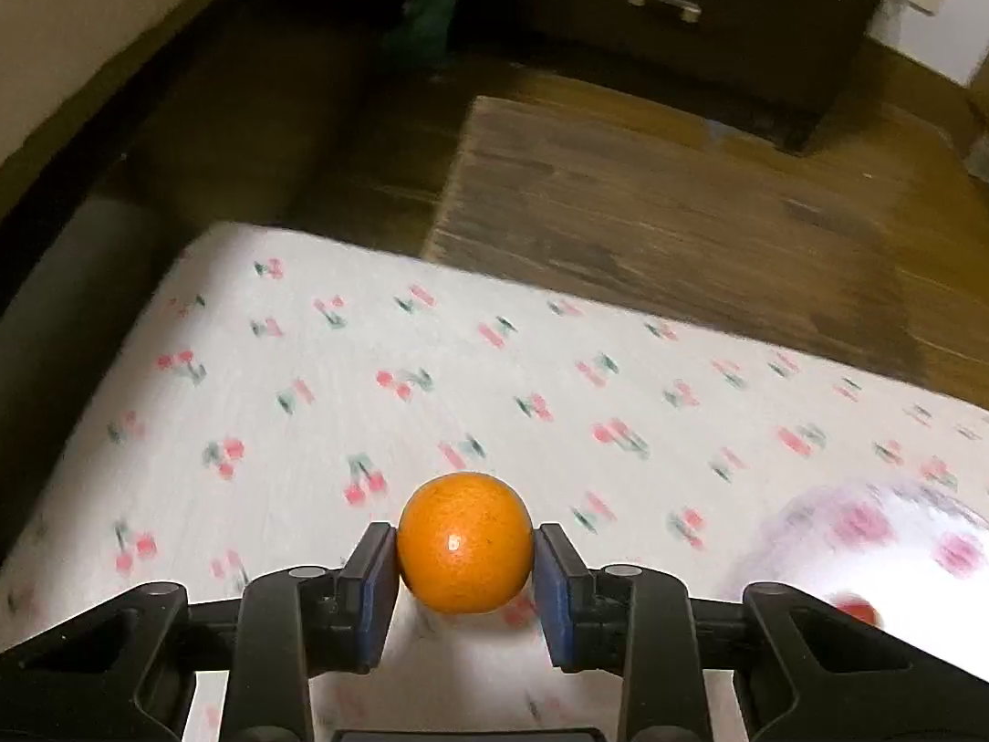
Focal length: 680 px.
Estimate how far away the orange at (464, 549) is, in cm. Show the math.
Real size ≈ 3.1 cm
Endpoints: (464, 473), (464, 612)
Size in pixels = 612 − 473 = 139 px
Distance from the camera = focal length × real size ÷ size in pixels = 680 × 3.1 ÷ 139 = 15.2 cm
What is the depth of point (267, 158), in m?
0.367
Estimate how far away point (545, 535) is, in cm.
14.2
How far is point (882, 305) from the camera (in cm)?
33.8
